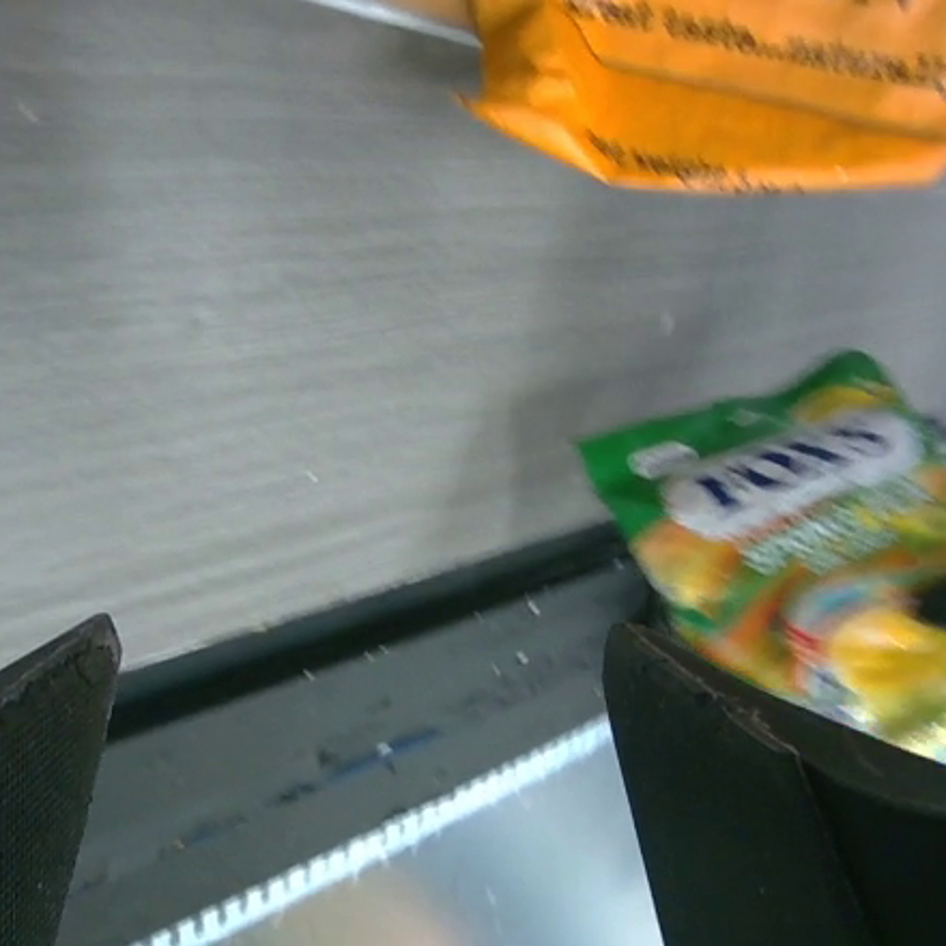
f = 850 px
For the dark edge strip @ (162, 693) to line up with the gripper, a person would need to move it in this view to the right.
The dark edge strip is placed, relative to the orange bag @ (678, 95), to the left in this shot.
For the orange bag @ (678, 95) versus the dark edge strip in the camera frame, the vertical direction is up.
